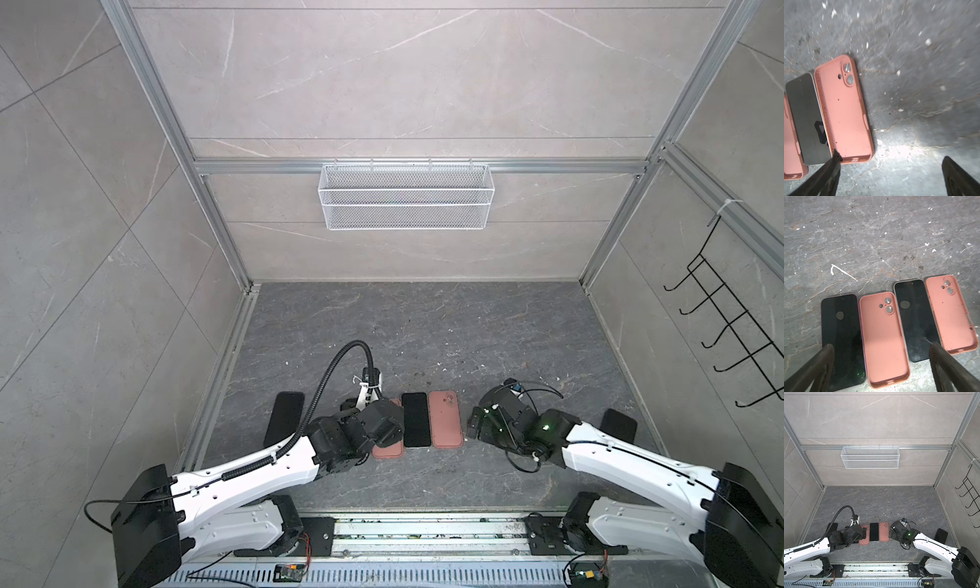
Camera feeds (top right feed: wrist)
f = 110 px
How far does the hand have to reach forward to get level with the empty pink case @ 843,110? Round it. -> Roughly 0.09 metres
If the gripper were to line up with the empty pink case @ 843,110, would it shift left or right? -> Left
